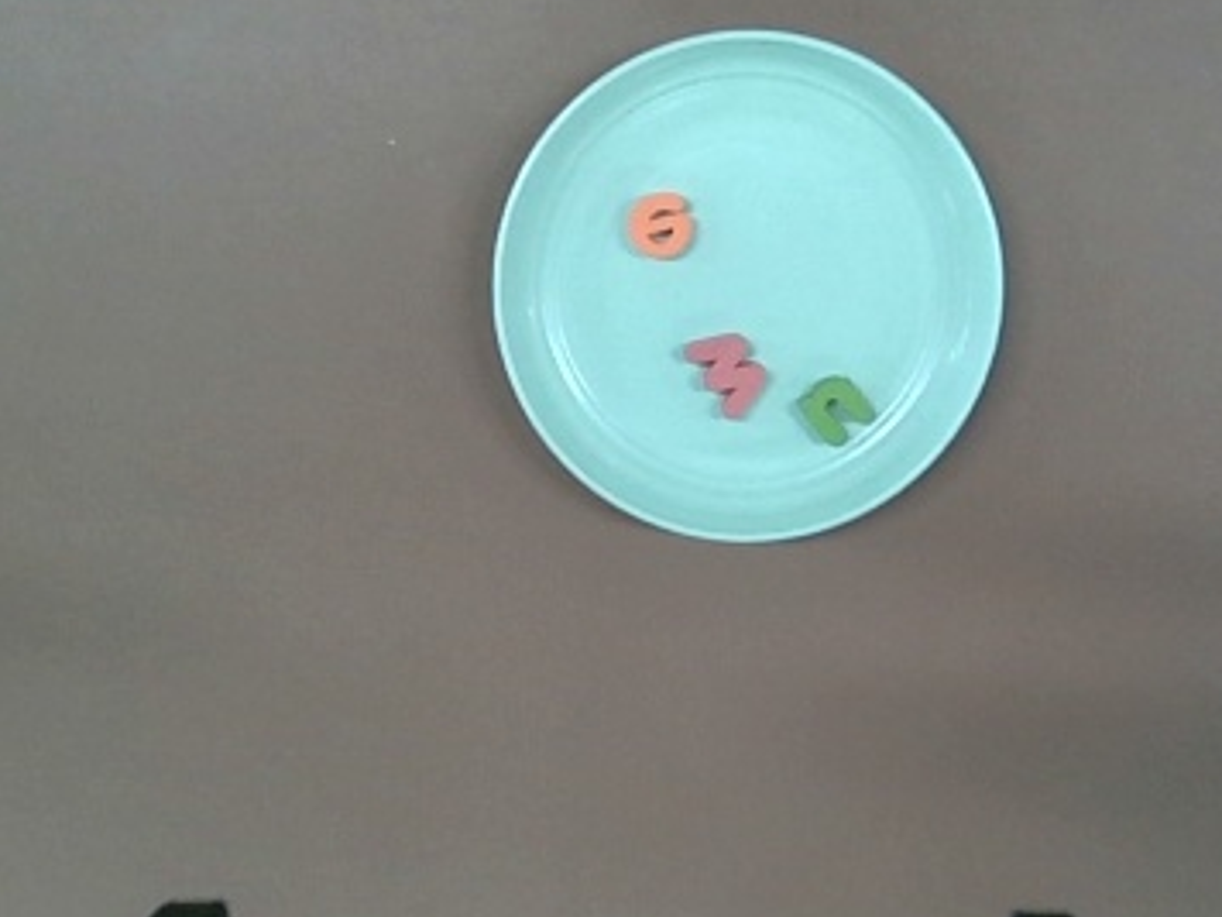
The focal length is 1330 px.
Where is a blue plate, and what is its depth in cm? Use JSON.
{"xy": [842, 248], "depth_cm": 53.2}
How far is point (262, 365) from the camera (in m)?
0.550
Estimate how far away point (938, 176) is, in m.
0.515
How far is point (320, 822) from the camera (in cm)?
59.1
